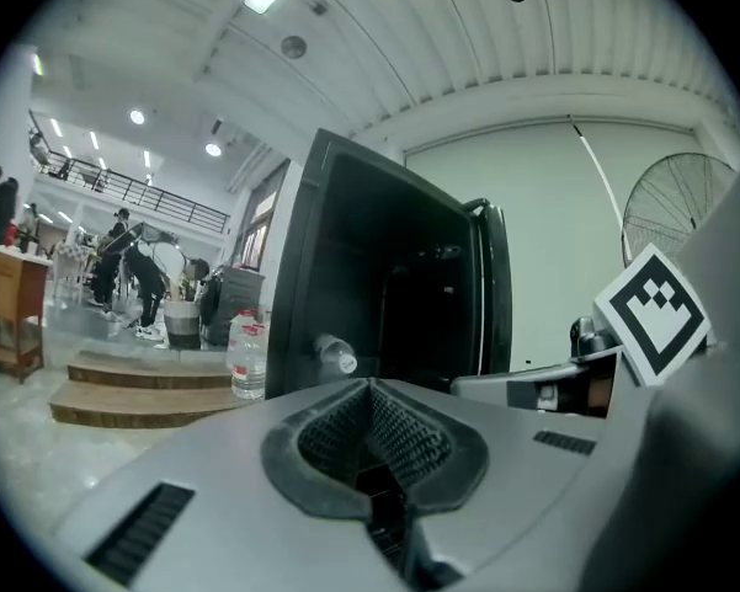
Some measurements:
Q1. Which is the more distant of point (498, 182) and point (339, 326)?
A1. point (498, 182)

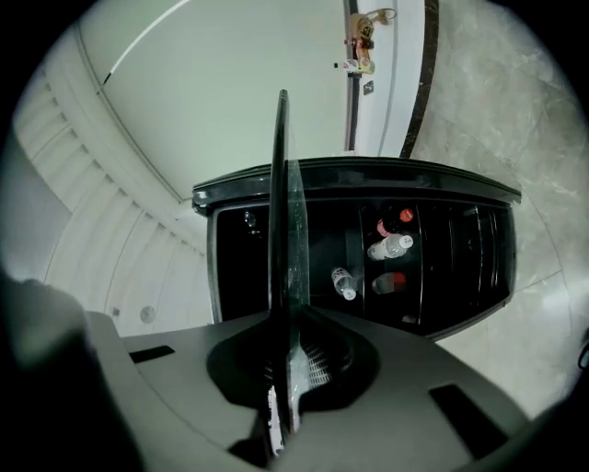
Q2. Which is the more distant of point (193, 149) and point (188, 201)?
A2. point (188, 201)

